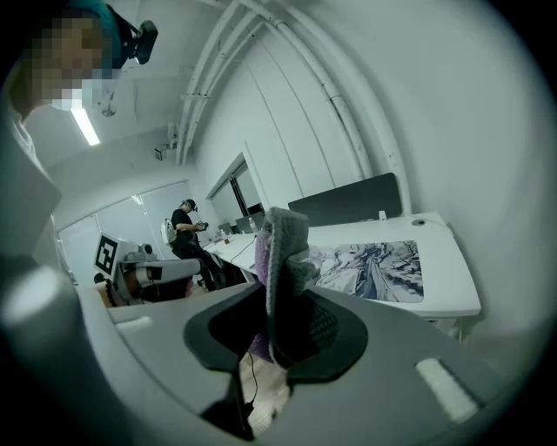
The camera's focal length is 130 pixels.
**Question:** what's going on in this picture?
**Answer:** a black gripper is holding a grey and purple cloth in a white room with desks, with one person close by at the left and another further back.

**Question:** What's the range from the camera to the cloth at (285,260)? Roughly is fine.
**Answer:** 7 cm.

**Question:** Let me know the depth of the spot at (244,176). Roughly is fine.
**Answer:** 195 cm.

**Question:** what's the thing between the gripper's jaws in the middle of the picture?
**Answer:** a grey and purple cloth

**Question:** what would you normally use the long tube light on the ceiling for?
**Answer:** it's for lighting up the room.

